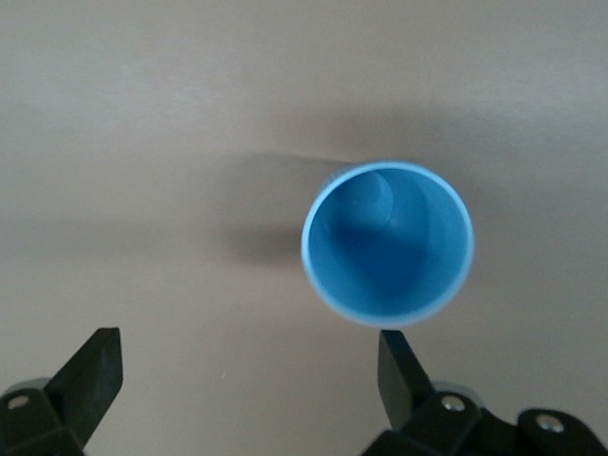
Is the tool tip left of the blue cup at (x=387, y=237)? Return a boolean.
True

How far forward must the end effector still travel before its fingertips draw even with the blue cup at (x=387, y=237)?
That'd be 14 cm.

